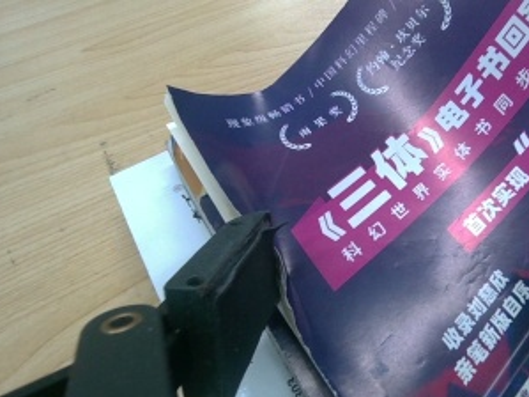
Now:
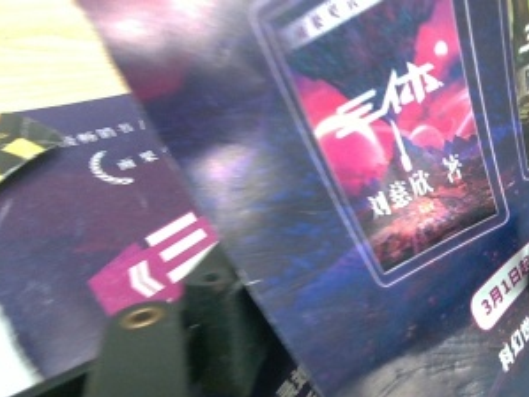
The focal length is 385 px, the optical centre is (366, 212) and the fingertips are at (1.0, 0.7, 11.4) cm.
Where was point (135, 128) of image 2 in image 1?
[306, 98]
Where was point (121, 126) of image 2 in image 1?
[296, 99]
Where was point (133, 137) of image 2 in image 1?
[306, 107]
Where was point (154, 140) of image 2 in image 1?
[323, 106]
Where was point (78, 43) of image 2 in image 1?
[255, 54]
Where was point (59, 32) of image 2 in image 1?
[239, 49]
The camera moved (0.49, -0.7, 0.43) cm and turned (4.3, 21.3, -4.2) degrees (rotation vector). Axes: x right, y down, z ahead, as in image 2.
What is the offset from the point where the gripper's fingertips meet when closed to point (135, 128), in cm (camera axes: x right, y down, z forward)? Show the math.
Match in image 1: (306, 98)
Lens distortion: small, but there's too little parallax to triangulate reliably
Estimated depth ≈ 12.1 cm
Right of the camera = (x − centre x) × depth ÷ focal length = (135 − 366) × 12.1 ÷ 385 = -7.3 cm
Down from the camera = (y − centre y) × depth ÷ focal length = (128 − 212) × 12.1 ÷ 385 = -2.6 cm
Offset = (right, down, depth) − fingertips = (-7.3, -2.6, 12.1) − (1.0, 0.7, 11.4) = (-8.3, -3.3, 0.7) cm
Between the fingers? no
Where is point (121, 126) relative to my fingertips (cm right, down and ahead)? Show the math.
Match in image 1: (296, 99)
Lens distortion: small, but there's too little parallax to triangulate reliably
Estimated depth ≈ 11.9 cm
Right of the camera = (x − centre x) × depth ÷ focal length = (121 − 366) × 11.9 ÷ 385 = -7.6 cm
Down from the camera = (y − centre y) × depth ÷ focal length = (126 − 212) × 11.9 ÷ 385 = -2.7 cm
Offset = (right, down, depth) − fingertips = (-7.6, -2.7, 11.9) − (1.0, 0.7, 11.4) = (-8.6, -3.4, 0.5) cm
Between the fingers? no
